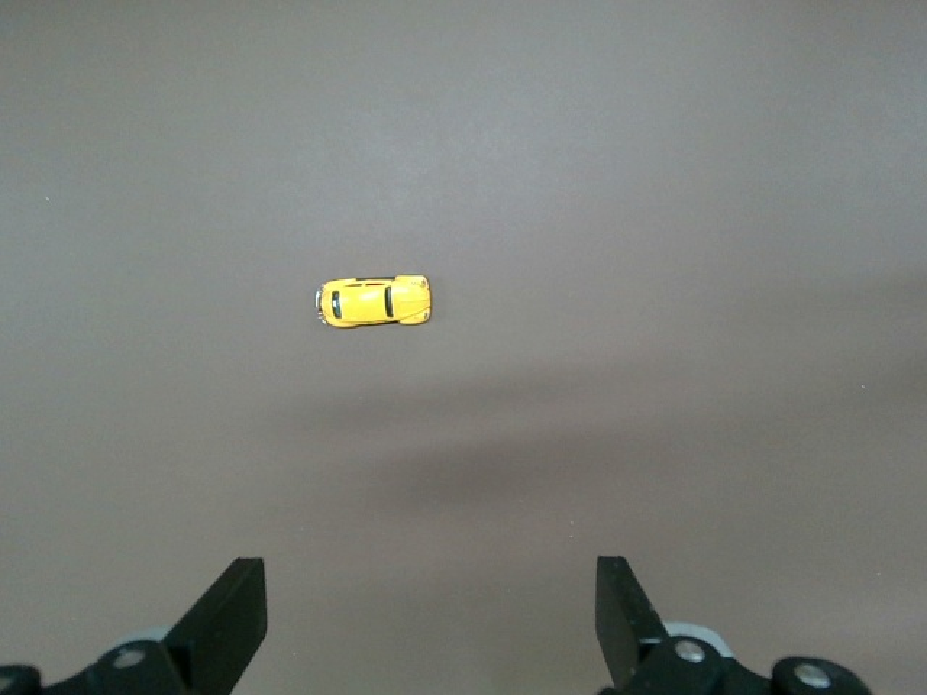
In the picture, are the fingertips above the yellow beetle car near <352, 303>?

no

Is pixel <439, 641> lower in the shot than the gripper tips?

yes

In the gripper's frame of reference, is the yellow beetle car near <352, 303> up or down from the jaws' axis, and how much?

up 77 mm

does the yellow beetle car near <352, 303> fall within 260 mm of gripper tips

no

